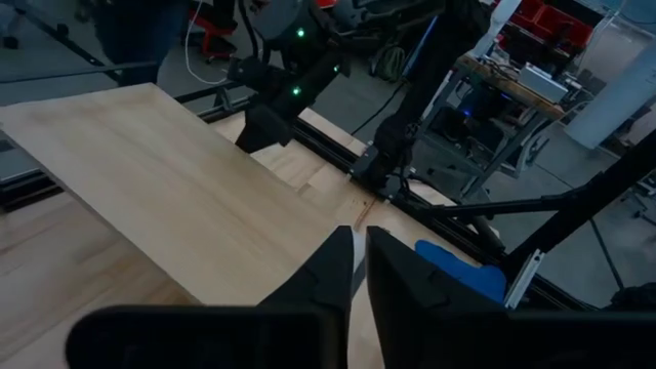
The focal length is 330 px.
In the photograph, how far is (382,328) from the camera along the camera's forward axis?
0.284ft

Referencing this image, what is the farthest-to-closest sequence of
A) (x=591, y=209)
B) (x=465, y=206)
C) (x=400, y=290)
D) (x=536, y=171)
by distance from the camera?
(x=536, y=171)
(x=465, y=206)
(x=591, y=209)
(x=400, y=290)

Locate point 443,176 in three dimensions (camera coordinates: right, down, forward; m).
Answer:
(1.104, -0.108, 3.237)

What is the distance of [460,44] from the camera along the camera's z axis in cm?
56.9

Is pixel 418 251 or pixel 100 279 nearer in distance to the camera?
pixel 100 279

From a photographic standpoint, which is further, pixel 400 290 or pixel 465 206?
pixel 465 206

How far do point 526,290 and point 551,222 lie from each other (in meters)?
0.17

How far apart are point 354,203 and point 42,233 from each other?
52.4 centimetres

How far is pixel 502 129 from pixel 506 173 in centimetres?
44.0

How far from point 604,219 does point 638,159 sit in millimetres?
4211

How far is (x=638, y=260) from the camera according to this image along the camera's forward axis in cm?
337.7

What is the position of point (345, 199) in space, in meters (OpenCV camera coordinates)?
(0.035, 0.025, 0.735)

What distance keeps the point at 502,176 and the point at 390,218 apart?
9.810 ft

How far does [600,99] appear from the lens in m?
4.24

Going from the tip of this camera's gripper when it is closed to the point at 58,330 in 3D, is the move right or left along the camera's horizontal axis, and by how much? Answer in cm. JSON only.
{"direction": "left", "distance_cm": 29.8}

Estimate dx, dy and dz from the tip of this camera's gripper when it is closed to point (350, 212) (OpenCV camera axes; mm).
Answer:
(32, 34, 596)

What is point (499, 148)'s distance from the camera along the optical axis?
3198 mm

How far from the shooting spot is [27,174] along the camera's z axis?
451 millimetres

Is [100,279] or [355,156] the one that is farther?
[355,156]

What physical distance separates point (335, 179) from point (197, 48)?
2992 mm

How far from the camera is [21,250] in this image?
1.277 feet

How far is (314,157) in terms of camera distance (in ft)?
2.65

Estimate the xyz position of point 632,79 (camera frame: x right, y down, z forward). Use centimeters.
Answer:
(369.7, -132.4, 401.3)

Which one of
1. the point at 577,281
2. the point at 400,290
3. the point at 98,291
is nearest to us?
the point at 400,290

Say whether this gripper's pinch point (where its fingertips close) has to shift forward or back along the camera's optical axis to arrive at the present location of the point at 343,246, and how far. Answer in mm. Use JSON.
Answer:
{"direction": "back", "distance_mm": 21}

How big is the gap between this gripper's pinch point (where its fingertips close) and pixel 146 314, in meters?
0.08

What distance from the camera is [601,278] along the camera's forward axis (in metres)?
2.83
